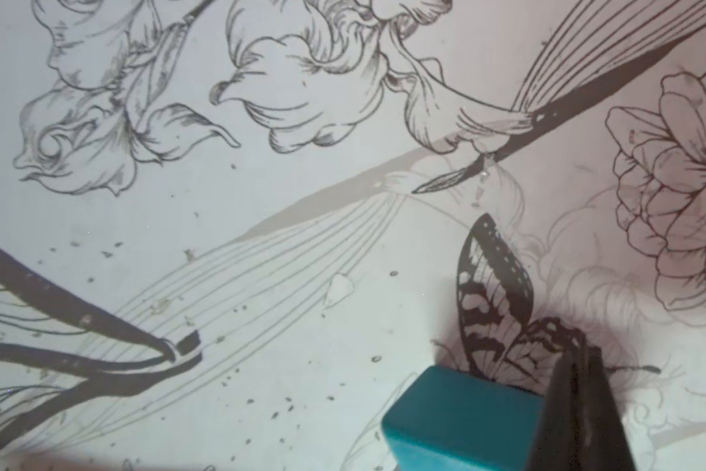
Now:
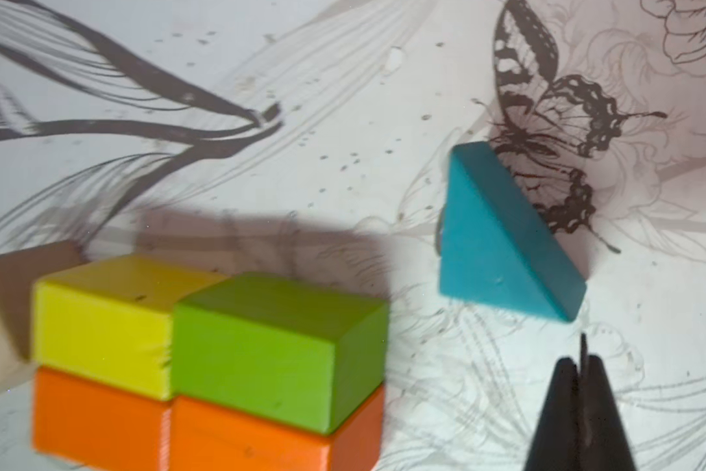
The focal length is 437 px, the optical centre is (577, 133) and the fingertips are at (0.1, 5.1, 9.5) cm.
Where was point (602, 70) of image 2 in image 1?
[584, 314]
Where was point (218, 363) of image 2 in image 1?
out of view
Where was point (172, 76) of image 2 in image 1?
[68, 293]
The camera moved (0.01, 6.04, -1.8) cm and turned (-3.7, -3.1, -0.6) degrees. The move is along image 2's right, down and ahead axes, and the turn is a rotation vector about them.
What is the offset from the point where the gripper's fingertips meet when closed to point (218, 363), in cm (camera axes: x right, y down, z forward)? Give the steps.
In image 1: out of view, so can't triangulate
Estimated depth ≈ 14.3 cm
Right of the camera ≈ -11.8 cm
Down from the camera ≈ 7.0 cm
From the fingertips = (right, down, depth) - fingertips = (-11.8, 7.0, 14.3) - (0.1, 5.1, 9.5) = (-11.9, 1.9, 4.8) cm
Is that point where the fingertips would close? no
